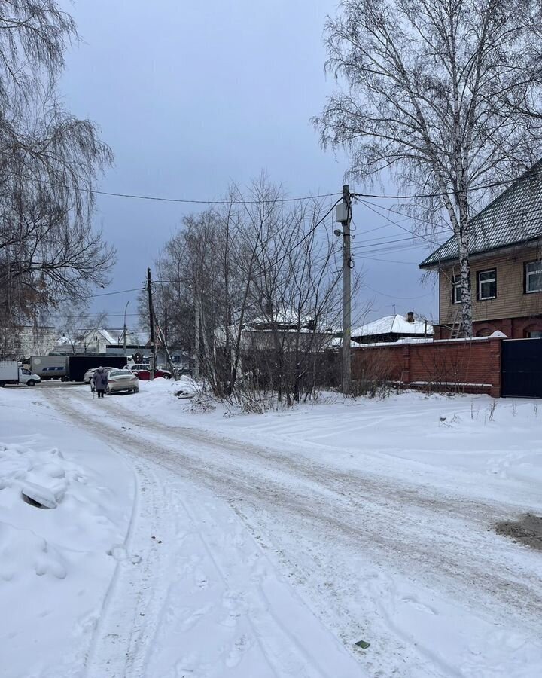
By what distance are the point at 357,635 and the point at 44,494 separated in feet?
12.2

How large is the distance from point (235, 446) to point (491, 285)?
18437 millimetres

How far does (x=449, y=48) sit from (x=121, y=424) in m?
17.2

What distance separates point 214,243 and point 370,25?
10.2 meters

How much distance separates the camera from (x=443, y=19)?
62.7ft

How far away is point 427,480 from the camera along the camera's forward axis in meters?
8.06

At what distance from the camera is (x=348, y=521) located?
602 centimetres

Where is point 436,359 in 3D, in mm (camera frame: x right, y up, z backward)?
(5501, -689, -17828)

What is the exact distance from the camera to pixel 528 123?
14.4 metres

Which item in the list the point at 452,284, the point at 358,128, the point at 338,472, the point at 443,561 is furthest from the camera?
the point at 452,284

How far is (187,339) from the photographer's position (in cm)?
2416

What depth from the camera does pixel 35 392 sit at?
108 ft

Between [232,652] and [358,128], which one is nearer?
[232,652]

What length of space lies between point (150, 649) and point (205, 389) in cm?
1644

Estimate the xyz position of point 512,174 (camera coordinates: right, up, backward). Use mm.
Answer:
(7357, 5016, -16328)

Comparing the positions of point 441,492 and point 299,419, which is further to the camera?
point 299,419

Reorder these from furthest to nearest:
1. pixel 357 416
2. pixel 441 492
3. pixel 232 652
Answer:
pixel 357 416, pixel 441 492, pixel 232 652

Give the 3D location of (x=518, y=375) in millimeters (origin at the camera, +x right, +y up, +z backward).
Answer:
(7172, -1059, -15531)

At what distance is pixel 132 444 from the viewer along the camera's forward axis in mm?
12320

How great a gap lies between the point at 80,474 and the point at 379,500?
168 inches

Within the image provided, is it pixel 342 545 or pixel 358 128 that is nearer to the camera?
pixel 342 545

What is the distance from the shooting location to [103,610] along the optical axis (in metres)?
3.84

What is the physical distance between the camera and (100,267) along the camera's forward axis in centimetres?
1462
